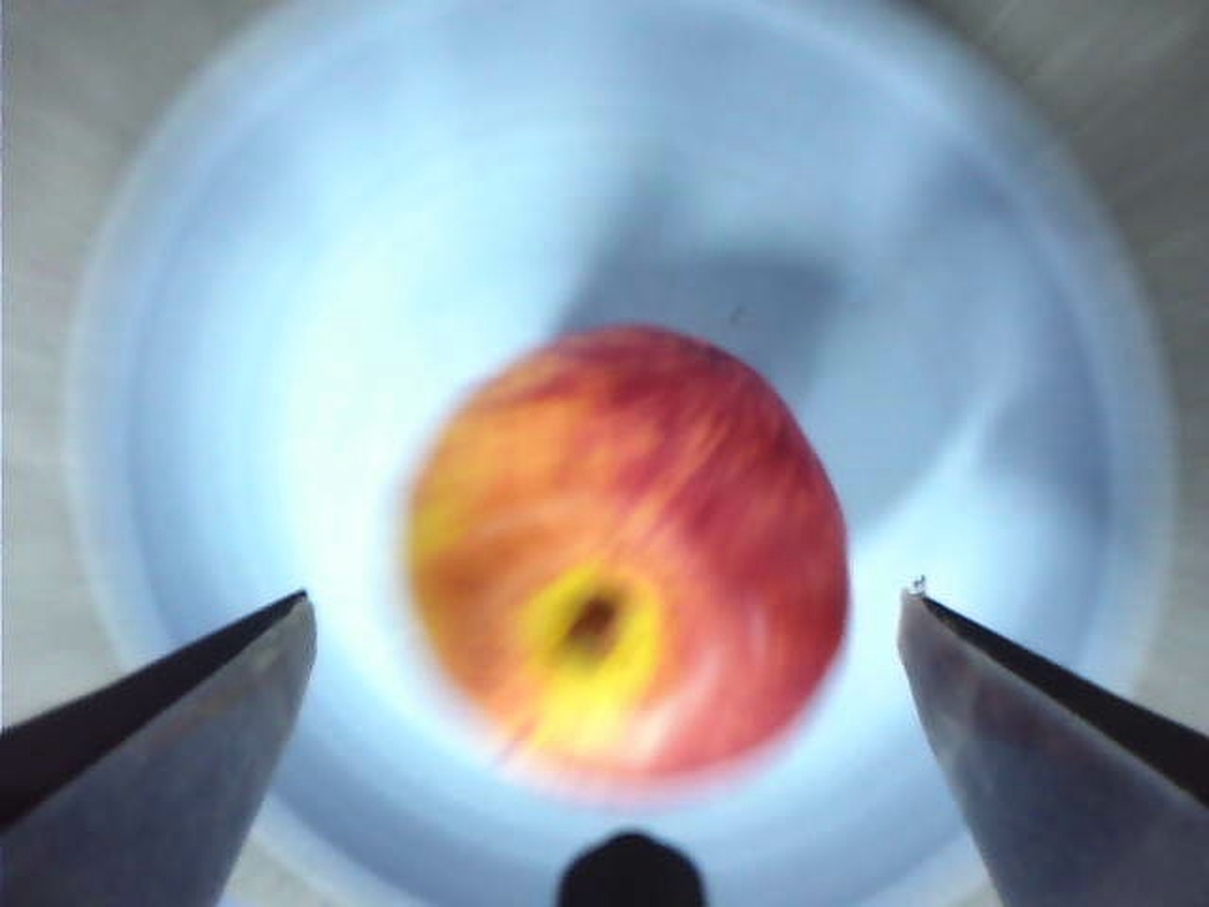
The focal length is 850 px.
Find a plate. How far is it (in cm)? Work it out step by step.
Pixel: (248, 378)
Opposite edges: (67, 453), (1172, 453)
Size in pixels = 1172 - 67 = 1105 px
Actual size ≈ 23.8 cm
Depth = focal length × actual size / size in pixels = 850 × 23.8 / 1105 = 18.3 cm
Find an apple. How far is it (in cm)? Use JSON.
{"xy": [633, 605], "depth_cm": 11.6}
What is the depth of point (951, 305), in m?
0.160
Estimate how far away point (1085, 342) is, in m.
0.159
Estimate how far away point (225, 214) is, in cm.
17.7
